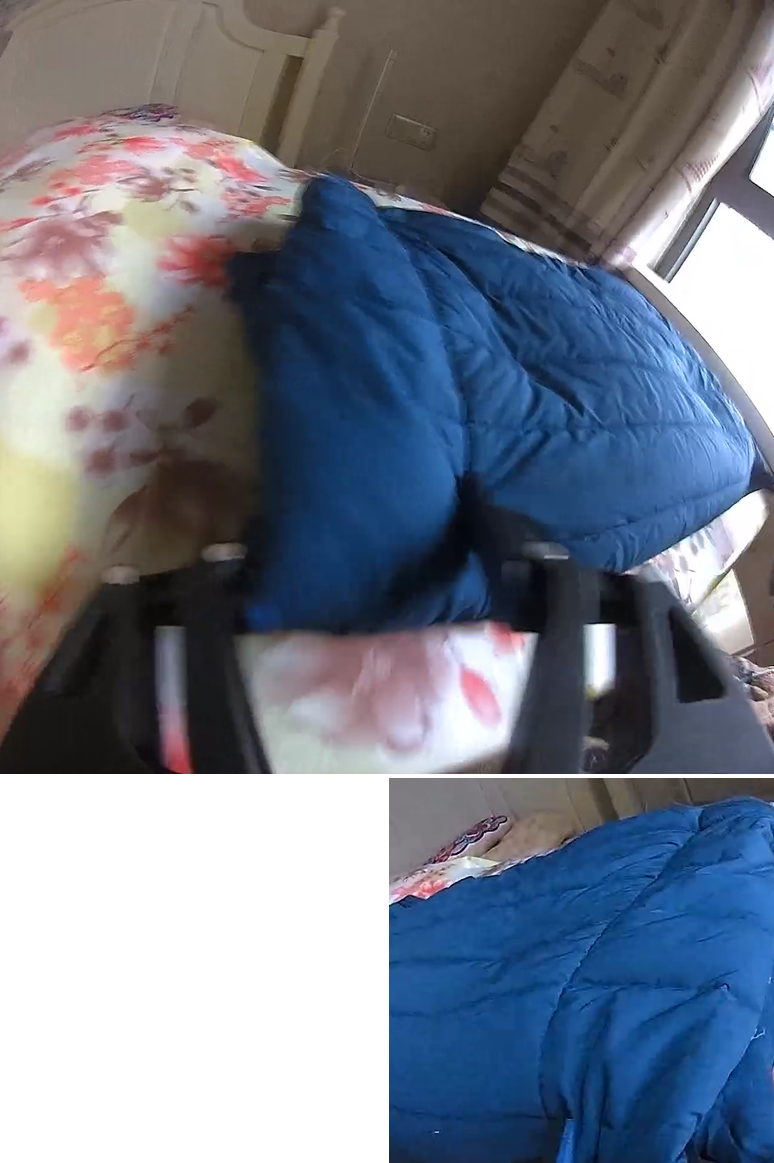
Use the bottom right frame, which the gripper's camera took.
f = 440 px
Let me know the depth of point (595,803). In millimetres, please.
1334 mm
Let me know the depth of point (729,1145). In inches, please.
4.8 in
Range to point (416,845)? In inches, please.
67.9 in
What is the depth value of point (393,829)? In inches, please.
68.1 in
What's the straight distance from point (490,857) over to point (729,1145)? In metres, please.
1.210 m
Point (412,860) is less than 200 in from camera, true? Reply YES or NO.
YES
